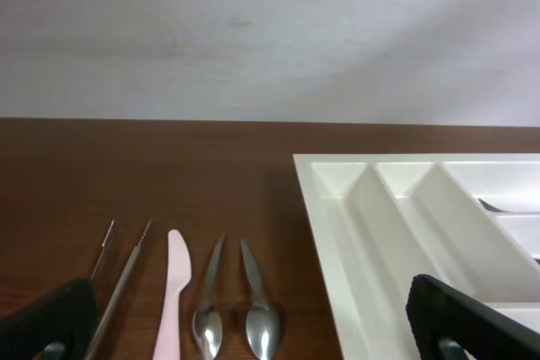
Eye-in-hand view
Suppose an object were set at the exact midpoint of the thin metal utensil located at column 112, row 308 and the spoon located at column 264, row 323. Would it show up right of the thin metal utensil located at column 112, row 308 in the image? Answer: yes
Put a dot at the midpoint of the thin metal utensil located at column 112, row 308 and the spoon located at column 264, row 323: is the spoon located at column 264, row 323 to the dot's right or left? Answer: right
